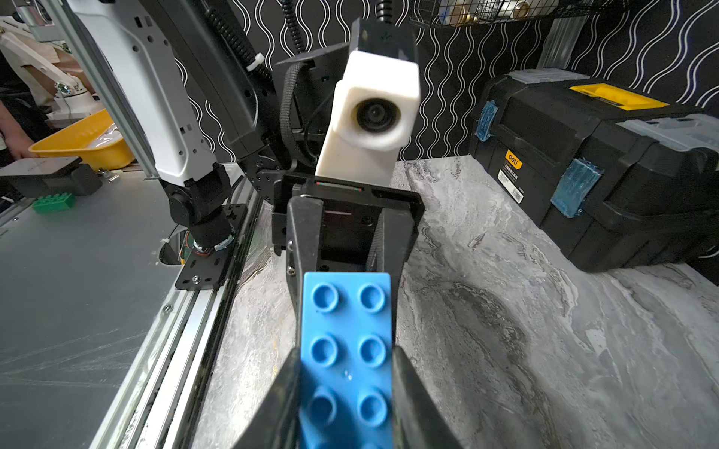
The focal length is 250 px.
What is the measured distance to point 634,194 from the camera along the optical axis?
0.312 metres

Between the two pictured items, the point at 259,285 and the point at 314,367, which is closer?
the point at 314,367

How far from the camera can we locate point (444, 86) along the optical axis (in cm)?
58.6

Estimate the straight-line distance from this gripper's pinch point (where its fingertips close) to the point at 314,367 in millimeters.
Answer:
19

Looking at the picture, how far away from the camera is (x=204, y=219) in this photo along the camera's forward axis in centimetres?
40.9

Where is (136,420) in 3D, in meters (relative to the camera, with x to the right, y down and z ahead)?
(-0.235, 0.207, 0.278)

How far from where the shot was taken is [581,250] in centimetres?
38.7

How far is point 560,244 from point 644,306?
119mm

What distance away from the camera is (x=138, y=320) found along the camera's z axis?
1.208 ft

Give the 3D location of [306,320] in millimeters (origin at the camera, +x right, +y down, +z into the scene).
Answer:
(-14, 32, 86)

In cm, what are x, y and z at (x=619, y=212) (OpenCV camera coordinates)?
(35.4, -0.9, 32.8)

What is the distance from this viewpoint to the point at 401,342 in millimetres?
324

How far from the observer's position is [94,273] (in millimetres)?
441

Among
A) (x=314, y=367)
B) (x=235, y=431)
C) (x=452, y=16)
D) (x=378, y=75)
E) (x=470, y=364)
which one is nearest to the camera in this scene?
(x=314, y=367)

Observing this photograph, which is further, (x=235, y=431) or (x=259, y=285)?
(x=259, y=285)

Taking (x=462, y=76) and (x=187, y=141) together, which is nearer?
(x=187, y=141)

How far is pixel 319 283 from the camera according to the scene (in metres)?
0.089

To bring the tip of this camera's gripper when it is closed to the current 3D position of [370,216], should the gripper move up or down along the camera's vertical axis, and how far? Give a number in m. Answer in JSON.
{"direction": "up", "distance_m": 0.053}

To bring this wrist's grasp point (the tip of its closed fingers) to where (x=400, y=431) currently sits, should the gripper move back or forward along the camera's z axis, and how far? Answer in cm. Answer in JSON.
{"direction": "back", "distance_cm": 2.2}

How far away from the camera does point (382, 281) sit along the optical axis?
0.302ft

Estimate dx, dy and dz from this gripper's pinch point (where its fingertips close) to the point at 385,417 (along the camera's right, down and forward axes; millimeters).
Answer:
(10, 5, -19)

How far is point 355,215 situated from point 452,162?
1.896ft

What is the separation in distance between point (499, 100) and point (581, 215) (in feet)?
0.843

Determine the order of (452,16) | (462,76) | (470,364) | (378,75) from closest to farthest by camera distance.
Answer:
1. (378,75)
2. (470,364)
3. (452,16)
4. (462,76)

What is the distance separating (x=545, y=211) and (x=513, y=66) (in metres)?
0.341

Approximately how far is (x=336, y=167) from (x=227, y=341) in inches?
11.75

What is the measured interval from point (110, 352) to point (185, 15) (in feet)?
1.298
